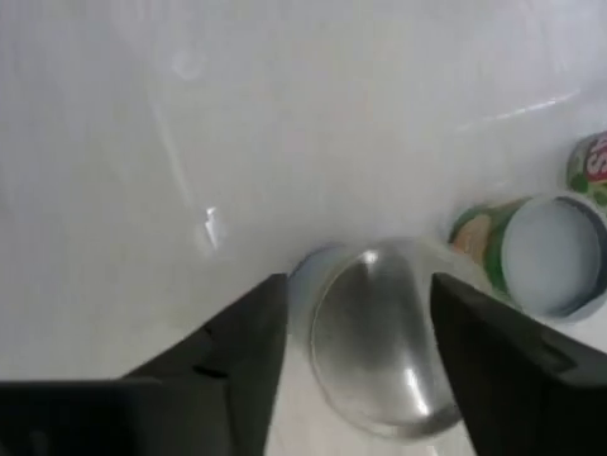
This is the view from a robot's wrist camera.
Find the depth of the green-labelled can near (545, 253).

approximately 19.6 centimeters

What depth would a depth sensor at the camera report for pixel (38, 274)?

approximately 22.5 centimeters

Please determine whether pixel (576, 435) is closer to the camera than pixel (447, 183). Yes or no?

yes

Please identify which of pixel (319, 224) and pixel (254, 332) is nearest the camera.

pixel (254, 332)

Looking at this photo, what's the depth of pixel (61, 364)?

approximately 22.4 centimeters

